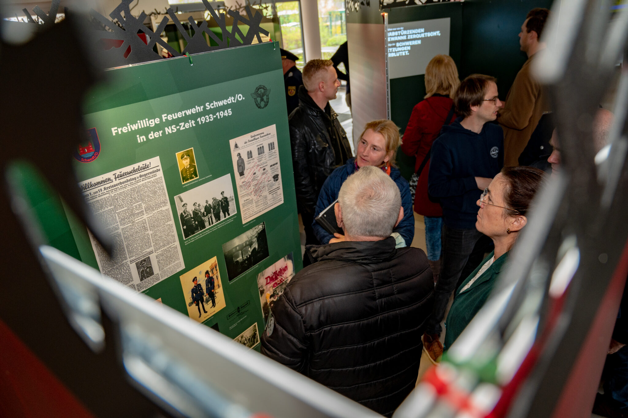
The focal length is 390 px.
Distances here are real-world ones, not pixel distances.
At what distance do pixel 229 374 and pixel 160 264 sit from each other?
173 cm

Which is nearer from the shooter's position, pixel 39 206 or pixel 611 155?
pixel 611 155

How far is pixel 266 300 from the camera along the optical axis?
8.17ft

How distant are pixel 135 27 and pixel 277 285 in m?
1.66

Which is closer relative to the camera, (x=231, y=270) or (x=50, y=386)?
(x=50, y=386)

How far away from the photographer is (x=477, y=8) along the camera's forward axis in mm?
4660

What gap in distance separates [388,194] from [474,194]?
128 cm

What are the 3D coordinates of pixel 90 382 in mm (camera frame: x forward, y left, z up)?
(333, 190, -147)

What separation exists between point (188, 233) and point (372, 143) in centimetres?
135

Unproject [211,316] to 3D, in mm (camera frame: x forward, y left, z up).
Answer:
(2143, 558, -588)

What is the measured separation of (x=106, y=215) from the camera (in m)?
1.51

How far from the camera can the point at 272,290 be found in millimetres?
2520

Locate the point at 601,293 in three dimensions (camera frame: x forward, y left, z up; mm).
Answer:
(269, -197, -58)

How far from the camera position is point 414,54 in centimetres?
470

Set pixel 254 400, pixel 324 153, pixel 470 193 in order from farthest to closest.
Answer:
pixel 324 153, pixel 470 193, pixel 254 400

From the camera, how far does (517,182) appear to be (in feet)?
5.17

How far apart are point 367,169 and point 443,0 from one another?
405 cm

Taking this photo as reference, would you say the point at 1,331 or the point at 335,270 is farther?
the point at 335,270

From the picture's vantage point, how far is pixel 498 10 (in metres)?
4.41

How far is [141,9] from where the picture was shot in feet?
15.2

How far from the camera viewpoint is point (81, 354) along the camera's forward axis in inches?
13.3

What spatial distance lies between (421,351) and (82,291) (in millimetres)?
1621

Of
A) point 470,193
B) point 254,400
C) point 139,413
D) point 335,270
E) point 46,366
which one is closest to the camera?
point 254,400
